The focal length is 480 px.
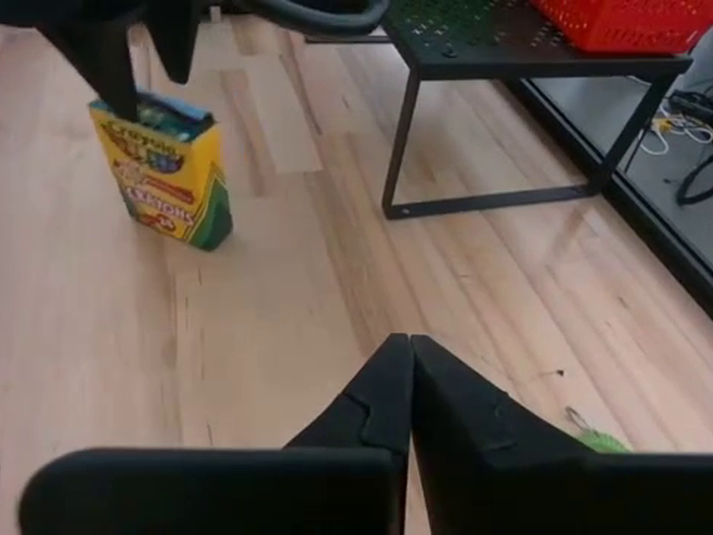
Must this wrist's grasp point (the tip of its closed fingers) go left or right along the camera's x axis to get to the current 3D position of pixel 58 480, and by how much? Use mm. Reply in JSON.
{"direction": "left", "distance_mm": 35}

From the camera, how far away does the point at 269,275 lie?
34.1 cm

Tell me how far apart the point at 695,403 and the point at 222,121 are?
1.448 ft

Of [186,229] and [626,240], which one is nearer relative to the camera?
[186,229]

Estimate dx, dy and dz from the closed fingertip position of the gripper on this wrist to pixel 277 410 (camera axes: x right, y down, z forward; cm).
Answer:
(-5.9, 6.3, 16.9)

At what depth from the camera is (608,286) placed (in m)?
0.374

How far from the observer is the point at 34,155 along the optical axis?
15.43 inches

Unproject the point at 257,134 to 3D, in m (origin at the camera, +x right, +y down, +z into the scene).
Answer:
(-0.090, -0.122, 0.444)

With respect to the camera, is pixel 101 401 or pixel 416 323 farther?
pixel 416 323

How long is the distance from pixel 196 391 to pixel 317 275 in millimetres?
113

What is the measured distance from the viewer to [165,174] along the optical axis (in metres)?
0.300

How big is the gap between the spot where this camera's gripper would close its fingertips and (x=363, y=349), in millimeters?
205

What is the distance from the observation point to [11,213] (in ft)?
1.148

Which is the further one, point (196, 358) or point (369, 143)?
point (369, 143)

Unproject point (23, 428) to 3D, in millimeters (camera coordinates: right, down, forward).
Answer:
(-175, 85, 256)

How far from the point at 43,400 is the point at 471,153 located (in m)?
0.392

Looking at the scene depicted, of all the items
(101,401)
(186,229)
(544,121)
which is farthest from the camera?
(544,121)

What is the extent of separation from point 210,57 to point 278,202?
24.0cm

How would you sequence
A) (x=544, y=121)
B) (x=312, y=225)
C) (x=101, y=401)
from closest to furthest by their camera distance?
1. (x=101, y=401)
2. (x=312, y=225)
3. (x=544, y=121)

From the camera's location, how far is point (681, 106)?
2.391 meters

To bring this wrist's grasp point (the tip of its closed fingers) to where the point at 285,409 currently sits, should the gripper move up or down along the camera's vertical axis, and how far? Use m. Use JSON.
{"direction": "down", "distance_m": 0.063}

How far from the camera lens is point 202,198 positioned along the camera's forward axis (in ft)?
1.014

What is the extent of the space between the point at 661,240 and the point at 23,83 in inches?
23.15

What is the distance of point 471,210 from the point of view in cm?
41.1

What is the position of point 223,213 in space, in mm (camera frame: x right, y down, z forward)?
(-92, -38, 339)

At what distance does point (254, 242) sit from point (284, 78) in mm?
238

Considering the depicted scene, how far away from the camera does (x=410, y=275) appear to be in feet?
1.169
